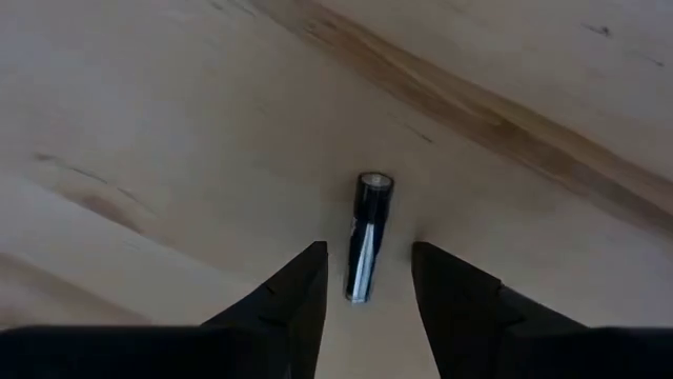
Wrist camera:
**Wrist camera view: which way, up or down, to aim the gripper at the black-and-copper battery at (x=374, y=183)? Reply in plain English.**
Up, as the camera sees it.

